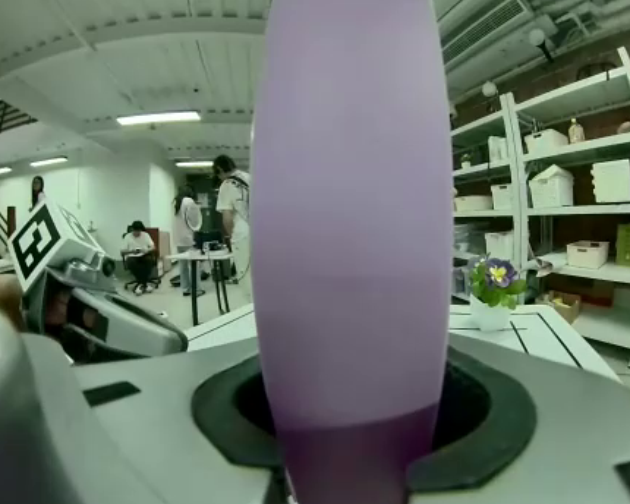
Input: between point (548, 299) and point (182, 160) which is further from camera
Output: point (182, 160)
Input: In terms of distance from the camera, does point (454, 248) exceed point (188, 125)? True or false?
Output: false
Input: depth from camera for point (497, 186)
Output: 1.45 m
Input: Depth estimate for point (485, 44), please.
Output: 1.12 m
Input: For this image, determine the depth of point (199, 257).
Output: 1.93 m
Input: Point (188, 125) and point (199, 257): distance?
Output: 3.38 m
